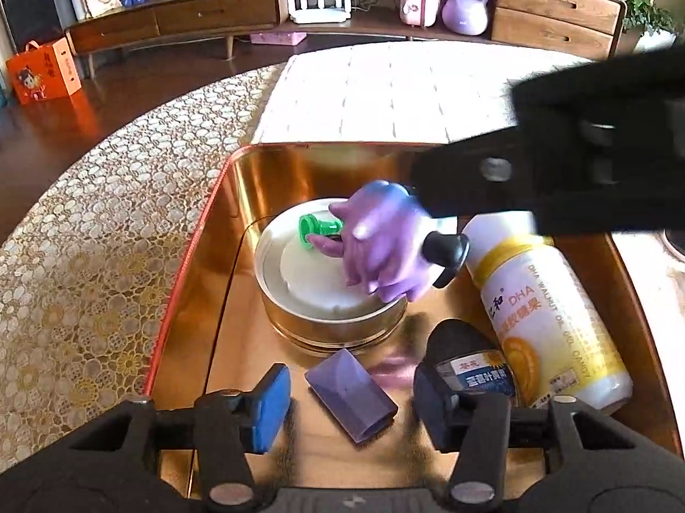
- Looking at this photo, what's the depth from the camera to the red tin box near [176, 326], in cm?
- 14.3 cm
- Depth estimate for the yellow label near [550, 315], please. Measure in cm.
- 14.5 cm
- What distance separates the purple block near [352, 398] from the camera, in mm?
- 158 mm
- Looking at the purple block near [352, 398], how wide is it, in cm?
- 2.3 cm
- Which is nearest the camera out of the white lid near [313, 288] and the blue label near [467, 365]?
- the blue label
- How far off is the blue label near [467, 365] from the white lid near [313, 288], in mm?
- 73 mm
